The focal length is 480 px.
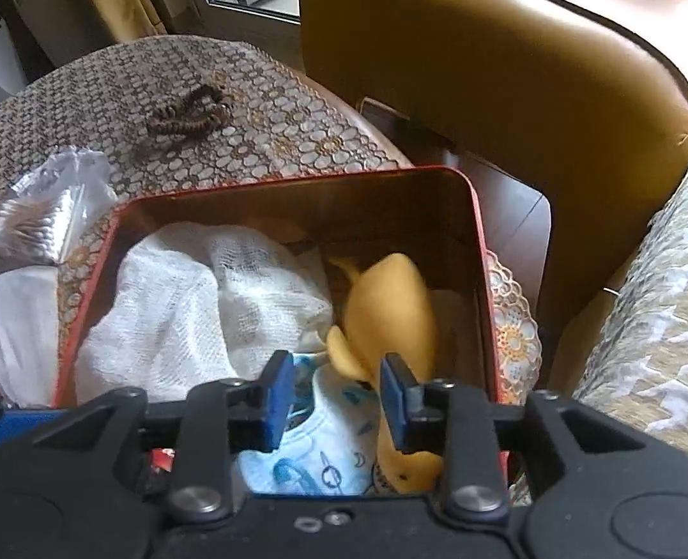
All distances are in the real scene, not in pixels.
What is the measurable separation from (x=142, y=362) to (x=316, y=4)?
2.095ft

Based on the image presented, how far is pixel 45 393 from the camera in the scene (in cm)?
22.9

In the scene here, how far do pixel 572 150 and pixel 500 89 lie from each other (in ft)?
0.349

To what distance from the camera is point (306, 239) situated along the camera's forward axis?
0.232 metres

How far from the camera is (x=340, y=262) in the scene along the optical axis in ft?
0.751

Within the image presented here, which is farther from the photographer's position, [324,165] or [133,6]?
[133,6]

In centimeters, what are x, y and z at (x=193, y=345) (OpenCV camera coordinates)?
(-5.6, 2.5, 17.2)

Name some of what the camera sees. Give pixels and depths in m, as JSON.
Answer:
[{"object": "yellow plush toy", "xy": [388, 308], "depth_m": 0.189}, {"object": "brown leather chair", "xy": [478, 27], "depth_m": 0.461}]

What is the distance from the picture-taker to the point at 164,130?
0.340 metres

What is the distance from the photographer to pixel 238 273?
0.205 metres

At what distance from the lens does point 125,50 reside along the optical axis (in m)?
0.479

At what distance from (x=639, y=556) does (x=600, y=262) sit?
53.3cm

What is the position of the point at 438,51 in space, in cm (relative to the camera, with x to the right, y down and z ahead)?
(11.4, -27.2, 51.7)

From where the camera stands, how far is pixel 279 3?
5.012 ft

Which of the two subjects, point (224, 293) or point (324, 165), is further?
point (324, 165)

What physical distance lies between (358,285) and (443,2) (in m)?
0.435

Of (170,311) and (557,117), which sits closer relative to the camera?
(170,311)

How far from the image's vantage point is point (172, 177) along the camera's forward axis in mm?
325
